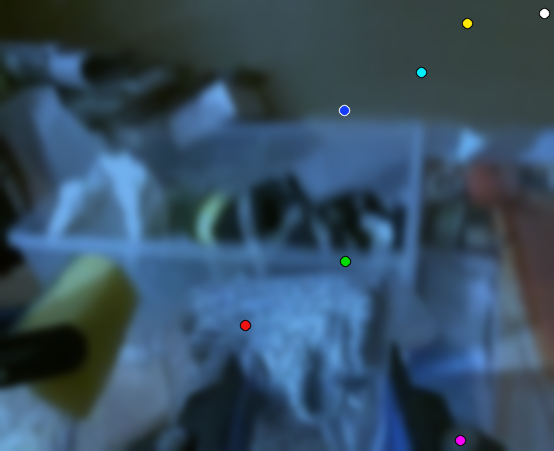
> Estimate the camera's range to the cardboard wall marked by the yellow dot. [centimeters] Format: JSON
{"result_cm": 33.5}
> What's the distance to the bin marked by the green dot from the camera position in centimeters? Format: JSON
{"result_cm": 18.9}
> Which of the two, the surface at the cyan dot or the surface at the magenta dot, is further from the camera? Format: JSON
{"result": "surface at the cyan dot"}
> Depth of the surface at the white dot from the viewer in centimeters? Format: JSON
{"result_cm": 30.0}
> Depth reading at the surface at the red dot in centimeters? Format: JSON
{"result_cm": 11.9}
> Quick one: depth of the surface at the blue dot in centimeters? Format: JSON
{"result_cm": 42.5}
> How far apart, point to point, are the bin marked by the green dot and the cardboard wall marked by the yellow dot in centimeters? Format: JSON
{"result_cm": 27.8}
